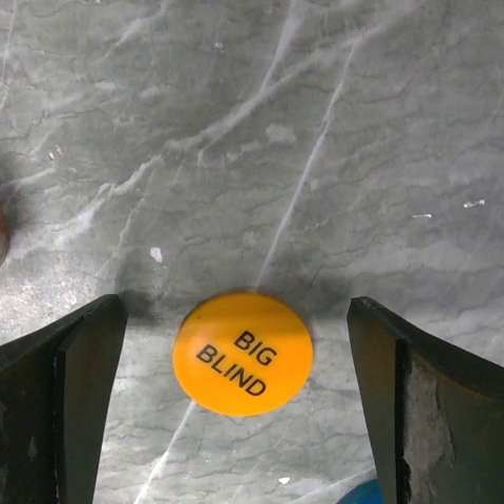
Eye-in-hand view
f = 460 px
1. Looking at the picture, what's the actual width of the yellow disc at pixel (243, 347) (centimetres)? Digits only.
4.8
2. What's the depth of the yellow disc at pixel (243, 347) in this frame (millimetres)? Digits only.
157
